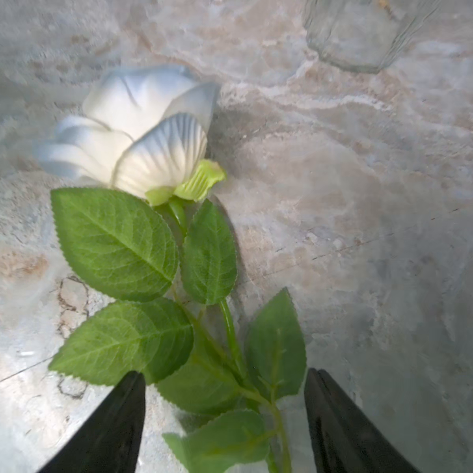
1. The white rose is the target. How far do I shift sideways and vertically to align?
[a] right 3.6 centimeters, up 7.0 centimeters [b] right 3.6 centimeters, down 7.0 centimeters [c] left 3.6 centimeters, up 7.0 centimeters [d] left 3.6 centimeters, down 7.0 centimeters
[c]
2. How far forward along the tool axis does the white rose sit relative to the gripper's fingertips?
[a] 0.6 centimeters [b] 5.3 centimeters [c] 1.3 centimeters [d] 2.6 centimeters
[b]
